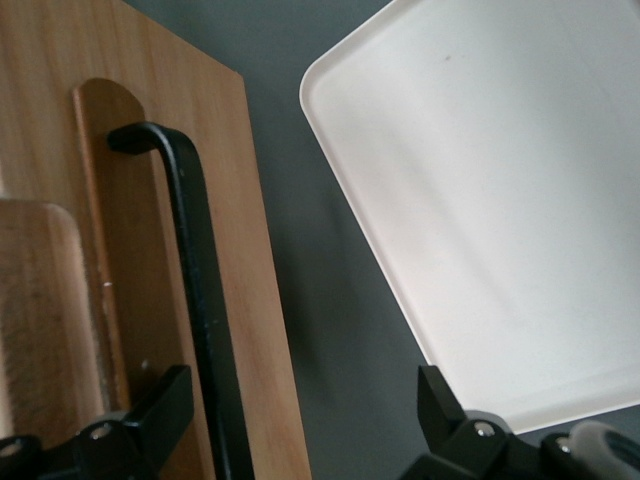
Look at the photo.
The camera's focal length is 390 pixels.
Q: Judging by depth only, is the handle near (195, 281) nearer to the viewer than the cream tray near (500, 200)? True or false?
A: true
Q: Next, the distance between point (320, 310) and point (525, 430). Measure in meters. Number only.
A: 0.213
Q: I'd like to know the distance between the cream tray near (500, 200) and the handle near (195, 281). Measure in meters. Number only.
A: 0.284
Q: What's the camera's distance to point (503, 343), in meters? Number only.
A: 0.334
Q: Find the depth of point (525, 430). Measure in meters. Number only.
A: 0.332
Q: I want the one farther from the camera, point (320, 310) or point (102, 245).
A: point (320, 310)
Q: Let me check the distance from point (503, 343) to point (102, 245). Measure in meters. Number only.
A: 0.321
